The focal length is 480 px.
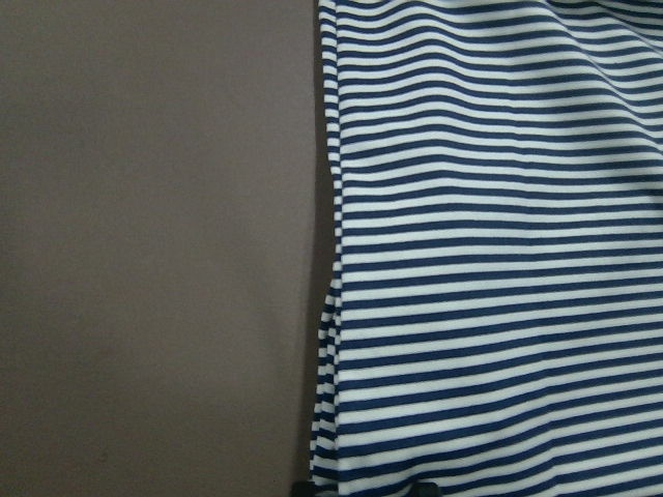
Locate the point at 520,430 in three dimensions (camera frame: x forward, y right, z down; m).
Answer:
(0.173, 0.068, 0.064)

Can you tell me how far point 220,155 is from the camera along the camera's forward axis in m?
0.182

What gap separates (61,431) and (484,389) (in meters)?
0.146

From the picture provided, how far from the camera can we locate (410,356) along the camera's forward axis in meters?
0.175

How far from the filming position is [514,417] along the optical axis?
6.85 inches

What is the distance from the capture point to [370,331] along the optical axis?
17.5 cm

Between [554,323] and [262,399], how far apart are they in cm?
11.9

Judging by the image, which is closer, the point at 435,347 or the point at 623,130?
the point at 435,347

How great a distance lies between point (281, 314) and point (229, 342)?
2.1 cm

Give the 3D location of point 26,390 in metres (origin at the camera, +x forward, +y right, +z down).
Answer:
(0.159, -0.101, 0.046)

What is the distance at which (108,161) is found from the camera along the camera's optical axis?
17.4cm

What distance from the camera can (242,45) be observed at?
192 millimetres

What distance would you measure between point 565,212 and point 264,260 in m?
0.132

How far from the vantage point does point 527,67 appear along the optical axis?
0.218 meters

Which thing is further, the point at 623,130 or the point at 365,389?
the point at 623,130

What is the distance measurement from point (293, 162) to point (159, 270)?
0.065m

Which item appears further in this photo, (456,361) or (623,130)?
(623,130)

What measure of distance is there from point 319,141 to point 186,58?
0.197ft

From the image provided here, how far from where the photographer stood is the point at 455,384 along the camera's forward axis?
0.570 feet

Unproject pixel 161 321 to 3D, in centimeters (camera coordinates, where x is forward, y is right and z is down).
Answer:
(17.0, -6.0, 2.5)

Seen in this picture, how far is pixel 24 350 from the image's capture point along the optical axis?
16.1 centimetres
